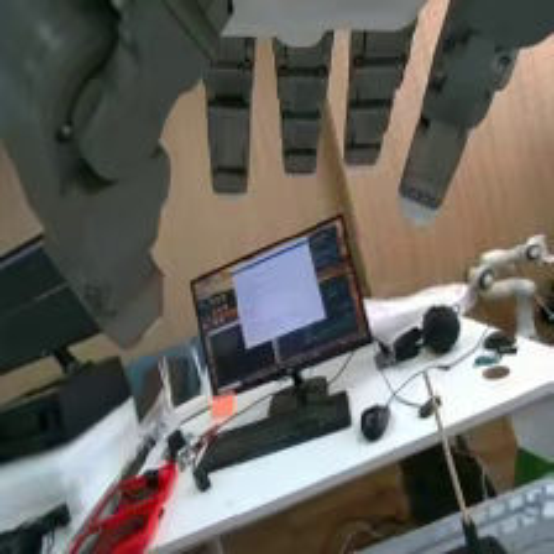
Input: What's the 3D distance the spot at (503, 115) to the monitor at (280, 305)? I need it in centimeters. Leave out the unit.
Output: 250.0
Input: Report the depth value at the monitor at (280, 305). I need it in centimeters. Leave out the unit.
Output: 109.8
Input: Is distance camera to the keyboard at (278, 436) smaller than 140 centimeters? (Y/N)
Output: Y
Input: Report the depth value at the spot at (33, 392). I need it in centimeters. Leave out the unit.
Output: 118.5
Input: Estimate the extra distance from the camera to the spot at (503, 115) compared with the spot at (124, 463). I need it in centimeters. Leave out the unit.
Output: 140.3
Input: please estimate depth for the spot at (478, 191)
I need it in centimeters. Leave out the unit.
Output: 259.8
